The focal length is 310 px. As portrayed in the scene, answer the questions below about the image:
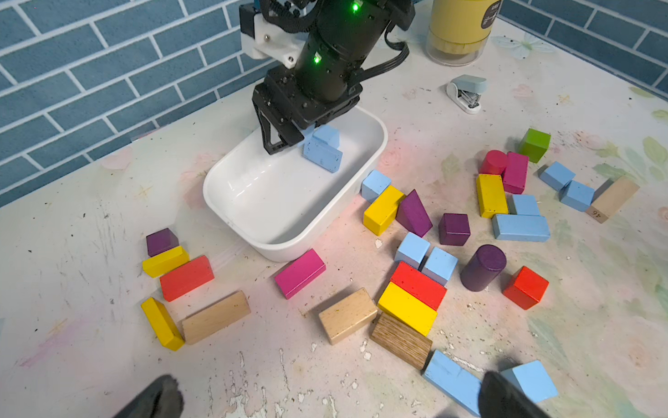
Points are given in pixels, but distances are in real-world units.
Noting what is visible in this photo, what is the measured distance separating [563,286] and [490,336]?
112 millimetres

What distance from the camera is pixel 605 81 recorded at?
1.811ft

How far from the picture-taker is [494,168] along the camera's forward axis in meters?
0.426

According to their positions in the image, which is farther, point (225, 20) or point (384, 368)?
point (225, 20)

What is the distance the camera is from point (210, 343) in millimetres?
349

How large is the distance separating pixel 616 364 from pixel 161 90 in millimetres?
709

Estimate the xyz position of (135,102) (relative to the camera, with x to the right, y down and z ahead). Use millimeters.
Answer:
(-335, -167, 504)

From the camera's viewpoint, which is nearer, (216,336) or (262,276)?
(216,336)

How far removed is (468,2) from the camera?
19.32 inches

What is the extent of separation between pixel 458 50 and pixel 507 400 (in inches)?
23.71

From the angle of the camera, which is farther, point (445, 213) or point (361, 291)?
point (445, 213)

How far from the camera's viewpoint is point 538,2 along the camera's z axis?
64.6cm

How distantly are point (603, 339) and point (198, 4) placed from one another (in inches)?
26.68

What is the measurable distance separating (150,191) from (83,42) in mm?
208

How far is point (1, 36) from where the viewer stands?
0.358 meters

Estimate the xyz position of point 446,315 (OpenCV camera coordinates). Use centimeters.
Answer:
(12.8, 11.4, 35.6)

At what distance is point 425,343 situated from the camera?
0.329 metres

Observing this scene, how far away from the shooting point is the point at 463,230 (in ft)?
1.227

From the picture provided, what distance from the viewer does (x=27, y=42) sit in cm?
37.6

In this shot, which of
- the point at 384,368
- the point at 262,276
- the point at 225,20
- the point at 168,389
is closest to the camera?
the point at 168,389

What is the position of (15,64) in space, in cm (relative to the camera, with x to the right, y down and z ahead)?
(-41.4, -17.6, 38.3)

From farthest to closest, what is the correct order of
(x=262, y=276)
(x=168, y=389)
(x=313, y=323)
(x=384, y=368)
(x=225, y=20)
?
1. (x=225, y=20)
2. (x=262, y=276)
3. (x=313, y=323)
4. (x=384, y=368)
5. (x=168, y=389)

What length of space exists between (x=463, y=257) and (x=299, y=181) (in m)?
0.245
